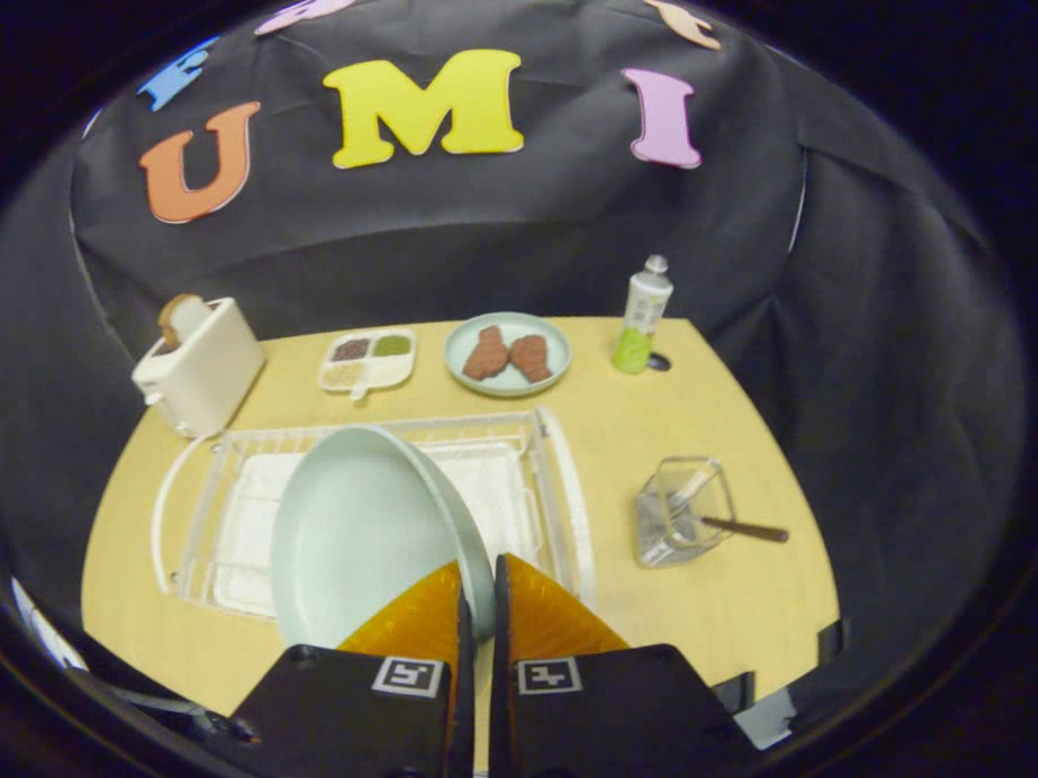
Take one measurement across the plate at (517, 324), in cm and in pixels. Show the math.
Real size ≈ 20.6 cm
Edges: (445, 355), (571, 355)
Size in pixels = 571 - 445 = 126 px
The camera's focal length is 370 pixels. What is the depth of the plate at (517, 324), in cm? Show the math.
Distance = focal length · real size / size in pixels = 370 · 20.6 / 126 = 60.5 cm
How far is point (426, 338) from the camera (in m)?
0.680
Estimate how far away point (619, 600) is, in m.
0.310
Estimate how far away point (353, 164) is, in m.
0.458
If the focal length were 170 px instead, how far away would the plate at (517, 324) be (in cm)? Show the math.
Distance = focal length · real size / size in pixels = 170 · 20.6 / 126 = 27.8 cm
